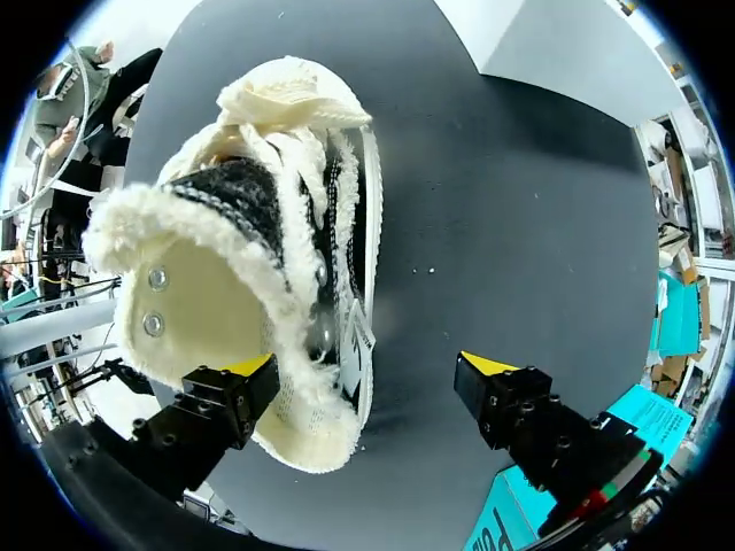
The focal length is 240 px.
> What is the depth value of the bare black tabletop located at <527, 231>? Use millimetres. Roughly is fine. Don't use digits.
One hundred forty-eight millimetres
> How far apart are the spot at pixel <502, 140> and the bare black tabletop located at <527, 231> in real space, point to point? Use millimetres. Roughly is fine. Don't use digits.
Seventy-one millimetres
> What's the depth of the spot at pixel <418, 467> in this frame? Use millimetres. Roughly is fine. Don't use digits.
One hundred sixty-six millimetres
> Distance between the spot at pixel <455, 289> and the spot at pixel <363, 105> please
Use millimetres. Roughly is fine. Don't use digits.
One hundred forty-four millimetres
> How far off is the spot at pixel <455, 289> from whoever took this picture? Use millimetres. Roughly is fine. Don't use digits.
One hundred fifty-three millimetres
> Range to the spot at pixel <502, 140>? Use millimetres. Roughly is fine. Don't use digits.
One hundred forty-two millimetres
> Distance of the spot at pixel <363, 105> from the lens? Use millimetres. Roughly is fine. Don't use digits.
One hundred forty-two millimetres
